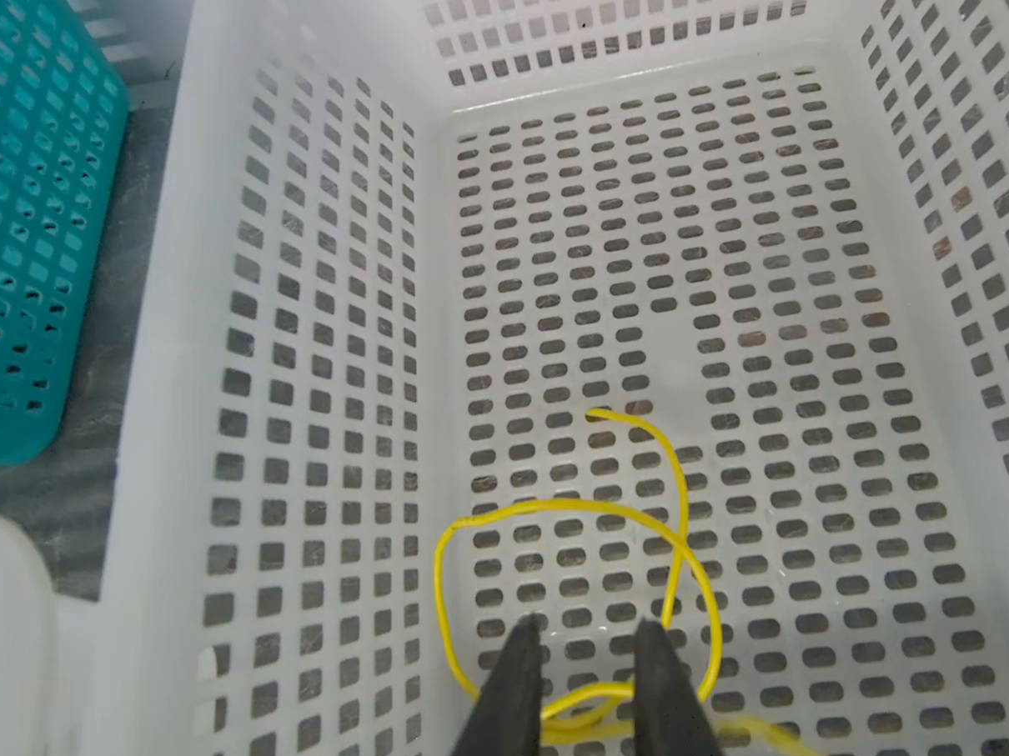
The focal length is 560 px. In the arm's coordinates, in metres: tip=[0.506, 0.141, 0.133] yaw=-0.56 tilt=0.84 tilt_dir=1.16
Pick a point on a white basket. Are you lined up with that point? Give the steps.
White basket: pixel (857, 163)
Spot straight below the gripper: (579, 654)
Gap right in the picture ≈ 0.101 m
Gap up in the picture ≈ 0.158 m
Picture right, in the arm's axes = (cos(yaw), sin(yaw)) = (cos(-0.56), sin(-0.56)) = (0.847, -0.531)
Picture up, in the arm's axes = (-sin(yaw), cos(yaw)) = (0.531, 0.847)
Move = gap right × picture right + gap up × picture up = 0.101 × (0.847, -0.531) + 0.158 × (0.531, 0.847) = (0.169, 0.080) m
New position = tip + move = (0.506, 0.141) + (0.169, 0.080) = (0.675, 0.221) m
Length of the move = √(0.169² + 0.080²) = 0.187 m
Lined up (within 0.02 m)? 0.187 ≥ 0.02, so no
